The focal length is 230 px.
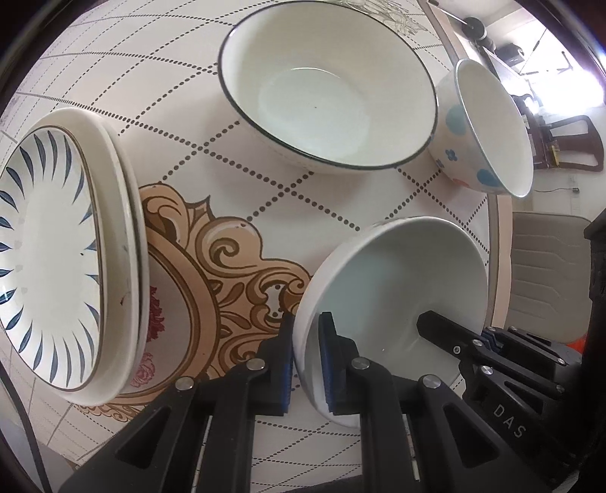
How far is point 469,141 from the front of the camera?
100 mm

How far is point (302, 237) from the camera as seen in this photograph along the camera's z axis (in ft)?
0.468

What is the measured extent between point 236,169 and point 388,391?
135 millimetres

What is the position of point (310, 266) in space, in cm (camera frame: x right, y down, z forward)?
(0.4, 0.6, 14.6)

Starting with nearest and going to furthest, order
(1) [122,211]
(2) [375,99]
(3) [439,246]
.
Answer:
(1) [122,211], (3) [439,246], (2) [375,99]

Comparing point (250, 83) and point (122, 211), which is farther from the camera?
point (250, 83)

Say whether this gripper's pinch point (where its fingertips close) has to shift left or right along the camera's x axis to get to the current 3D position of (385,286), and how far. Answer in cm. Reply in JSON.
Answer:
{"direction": "right", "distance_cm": 5.1}

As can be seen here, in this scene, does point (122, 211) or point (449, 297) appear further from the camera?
point (449, 297)

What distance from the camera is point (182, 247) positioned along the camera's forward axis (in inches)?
5.00

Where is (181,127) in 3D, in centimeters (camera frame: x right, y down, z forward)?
(-7.9, -8.3, 11.7)

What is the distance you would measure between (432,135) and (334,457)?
285 millimetres

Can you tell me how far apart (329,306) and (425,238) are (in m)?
0.067

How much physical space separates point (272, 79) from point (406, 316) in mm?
188

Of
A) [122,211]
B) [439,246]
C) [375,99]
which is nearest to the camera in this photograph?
[122,211]

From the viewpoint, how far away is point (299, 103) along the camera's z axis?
0.131m

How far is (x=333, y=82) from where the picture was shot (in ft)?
0.439

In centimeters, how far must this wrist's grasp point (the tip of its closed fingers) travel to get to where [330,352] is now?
4.6

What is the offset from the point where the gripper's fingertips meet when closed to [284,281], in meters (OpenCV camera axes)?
(-0.012, -0.020, 0.013)

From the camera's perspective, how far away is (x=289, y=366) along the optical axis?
8.0cm

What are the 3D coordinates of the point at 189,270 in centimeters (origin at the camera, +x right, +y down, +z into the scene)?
(-7.0, 0.8, 12.9)

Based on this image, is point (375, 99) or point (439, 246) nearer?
point (439, 246)

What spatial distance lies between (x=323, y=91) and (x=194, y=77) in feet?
0.306

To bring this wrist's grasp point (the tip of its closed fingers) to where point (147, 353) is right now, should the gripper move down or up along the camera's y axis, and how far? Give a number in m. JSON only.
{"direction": "down", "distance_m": 0.033}

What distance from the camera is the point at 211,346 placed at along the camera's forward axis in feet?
0.452

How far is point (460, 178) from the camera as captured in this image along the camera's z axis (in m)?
0.137

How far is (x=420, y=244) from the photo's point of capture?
0.121 m

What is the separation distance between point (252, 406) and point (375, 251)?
0.103 m
